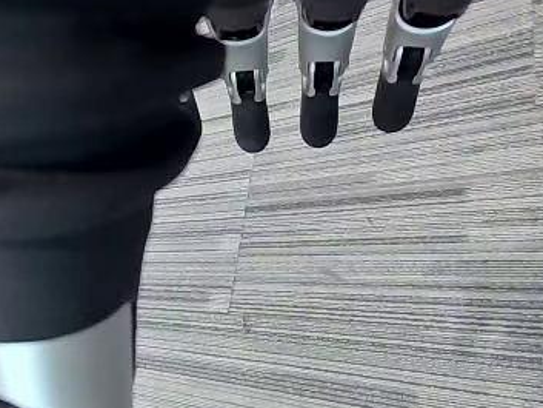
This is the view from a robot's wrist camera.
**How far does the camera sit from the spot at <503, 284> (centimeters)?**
56.0 centimeters

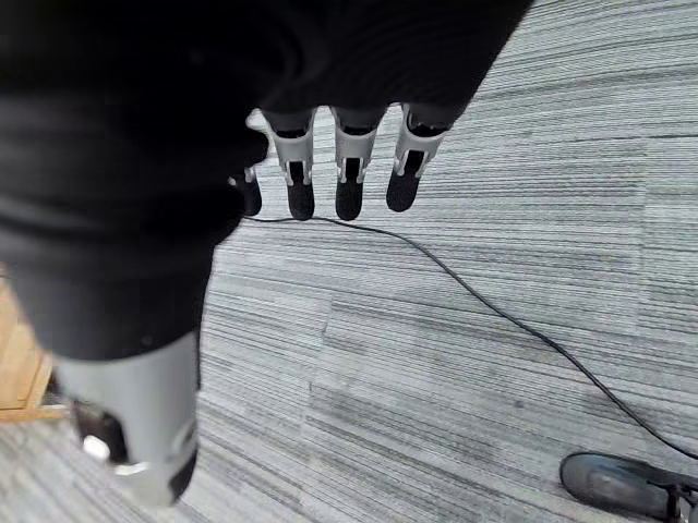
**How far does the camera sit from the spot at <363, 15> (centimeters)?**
6.1 centimeters

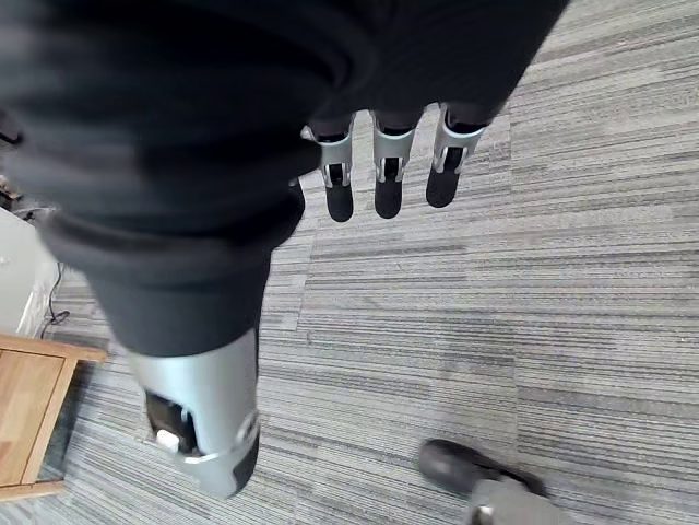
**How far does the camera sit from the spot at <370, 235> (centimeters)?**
73.0 centimeters

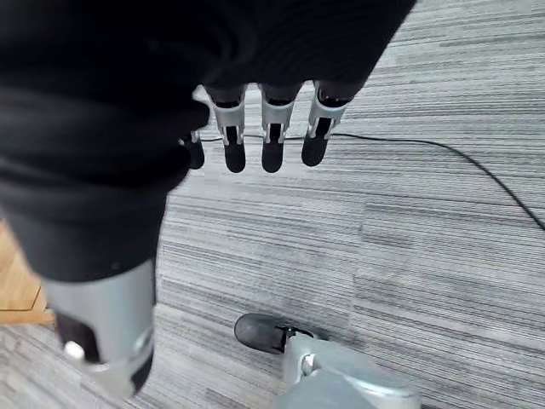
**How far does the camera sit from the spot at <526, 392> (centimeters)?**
38.8 centimeters

